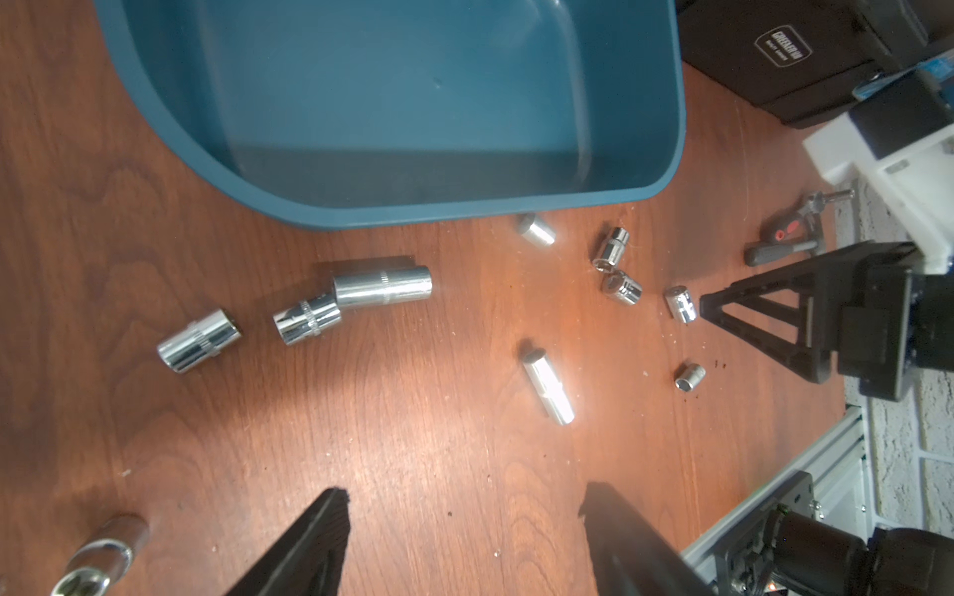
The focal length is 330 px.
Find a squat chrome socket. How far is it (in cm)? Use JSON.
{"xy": [210, 334], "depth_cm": 13.2}
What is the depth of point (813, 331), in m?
0.20
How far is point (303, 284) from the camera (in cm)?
16.1
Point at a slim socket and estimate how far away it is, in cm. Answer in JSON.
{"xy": [375, 288], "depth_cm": 16.0}
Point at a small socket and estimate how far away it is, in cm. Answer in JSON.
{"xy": [607, 259], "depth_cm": 24.1}
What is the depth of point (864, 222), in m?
0.48
